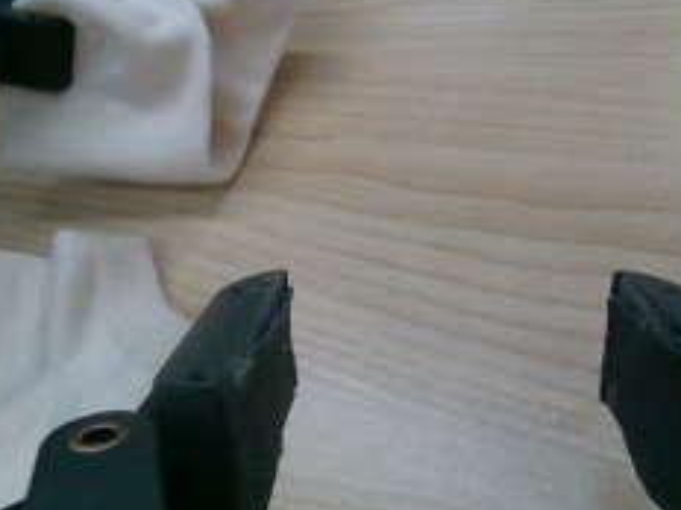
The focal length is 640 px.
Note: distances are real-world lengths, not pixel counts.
**Pixel (629, 89) to pixel (547, 60), how far?**
Pixel (629, 89) and pixel (547, 60) sit about 32 millimeters from each other.

**Depth to pixel (547, 60), please.**
From where the picture was taken, pixel (547, 60) is about 209 millimeters away.

**Is pixel (644, 411) more in the foreground than pixel (468, 27)? Write 1 for yes and 0 for no.**
1

**camera distance: pixel (130, 191) less than pixel (400, 156)? Write 1 for yes and 0 for no.**
0

**How far back from the lens is pixel (629, 89)?**
From the viewpoint of this photo, pixel (629, 89) is 189 millimeters away.

**Give me the depth of pixel (248, 180).**
In this image, the depth of pixel (248, 180) is roughly 222 millimeters.

